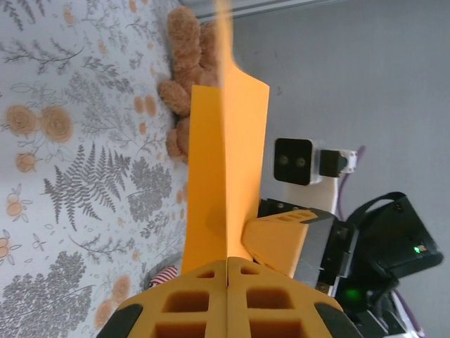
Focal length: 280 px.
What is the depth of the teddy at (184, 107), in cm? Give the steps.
True size ≈ 27.9 cm
Edge pixels: (177, 160), (197, 19)
Size in the image = √((197 - 177)² + (160 - 19)²) = 142 px
Distance from the camera = focal length × true size / size in the image = 280 × 27.9 / 142 = 55.0 cm
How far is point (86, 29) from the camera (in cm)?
34.9
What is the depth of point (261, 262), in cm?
16.7
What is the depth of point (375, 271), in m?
0.262
